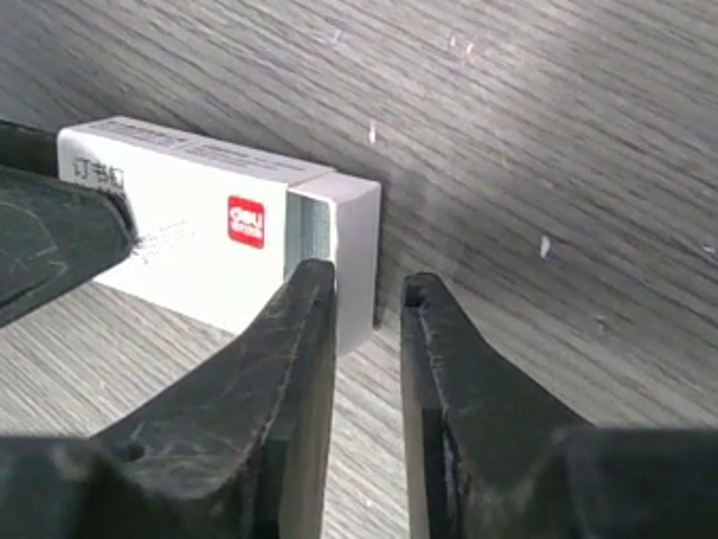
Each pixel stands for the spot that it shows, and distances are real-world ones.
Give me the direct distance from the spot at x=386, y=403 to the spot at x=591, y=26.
~79 millimeters
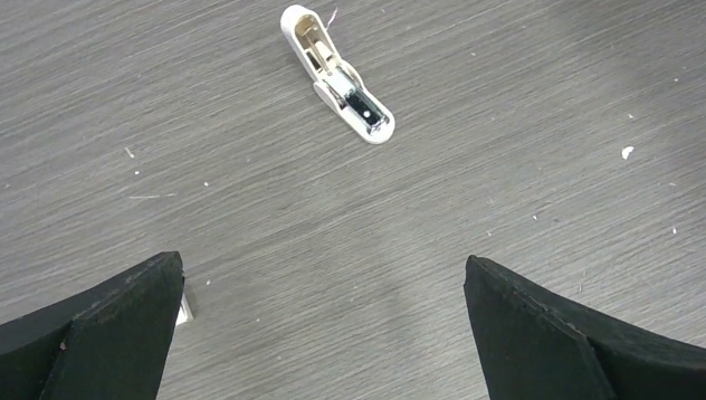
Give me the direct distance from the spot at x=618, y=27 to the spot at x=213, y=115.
~316 millimeters
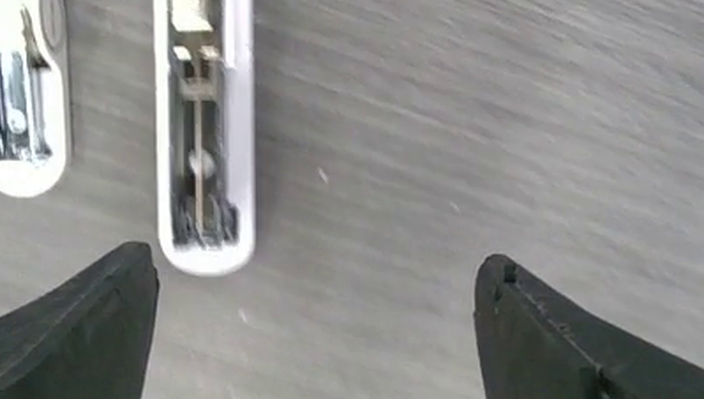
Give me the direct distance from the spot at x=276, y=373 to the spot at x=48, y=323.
~158 millimeters
